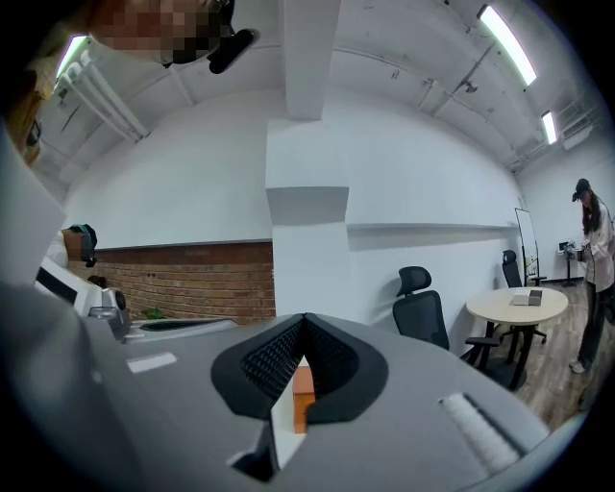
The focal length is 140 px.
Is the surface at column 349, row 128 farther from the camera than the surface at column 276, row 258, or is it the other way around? The surface at column 349, row 128
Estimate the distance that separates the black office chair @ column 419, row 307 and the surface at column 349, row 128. Around 1.462 metres
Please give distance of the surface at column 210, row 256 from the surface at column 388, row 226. Around 1.264 metres
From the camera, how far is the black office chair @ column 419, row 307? Around 0.784 metres
